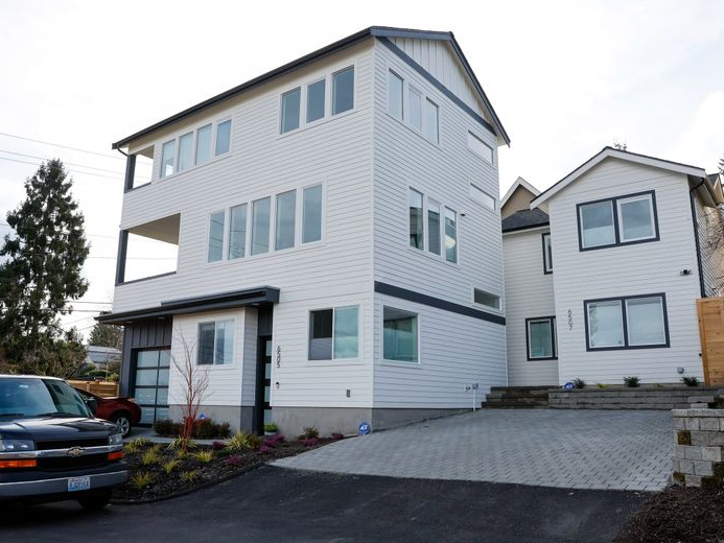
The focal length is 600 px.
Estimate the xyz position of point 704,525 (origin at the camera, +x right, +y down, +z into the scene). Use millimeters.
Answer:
(3074, 2281, 5319)

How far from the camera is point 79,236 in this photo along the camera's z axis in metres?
39.8

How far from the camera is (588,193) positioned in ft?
58.1

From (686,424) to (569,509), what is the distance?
1.59 m

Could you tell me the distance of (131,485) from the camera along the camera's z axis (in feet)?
31.7

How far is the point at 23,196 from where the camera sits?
39361mm

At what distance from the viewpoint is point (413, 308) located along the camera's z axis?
1472 centimetres

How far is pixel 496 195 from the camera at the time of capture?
67.4 feet

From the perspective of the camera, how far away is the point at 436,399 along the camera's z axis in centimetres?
1535

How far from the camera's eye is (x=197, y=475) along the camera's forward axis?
1011 cm

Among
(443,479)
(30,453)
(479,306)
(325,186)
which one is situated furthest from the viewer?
(479,306)

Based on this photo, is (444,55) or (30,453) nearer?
(30,453)

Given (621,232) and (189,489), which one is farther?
(621,232)

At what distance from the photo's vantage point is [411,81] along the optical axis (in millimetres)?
16327

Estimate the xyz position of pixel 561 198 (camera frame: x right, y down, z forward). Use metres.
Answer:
(6.12, -2.23, 18.23)

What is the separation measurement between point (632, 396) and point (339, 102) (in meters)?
10.5

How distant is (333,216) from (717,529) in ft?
35.2

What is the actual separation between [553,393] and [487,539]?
1105 centimetres

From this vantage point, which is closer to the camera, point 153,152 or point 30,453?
point 30,453

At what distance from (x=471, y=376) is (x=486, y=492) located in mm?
9689

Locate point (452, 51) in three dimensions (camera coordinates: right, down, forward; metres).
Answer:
(2.83, -6.83, 18.53)

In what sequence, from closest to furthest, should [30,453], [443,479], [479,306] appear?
1. [30,453]
2. [443,479]
3. [479,306]

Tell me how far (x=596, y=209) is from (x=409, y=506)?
12.9 m
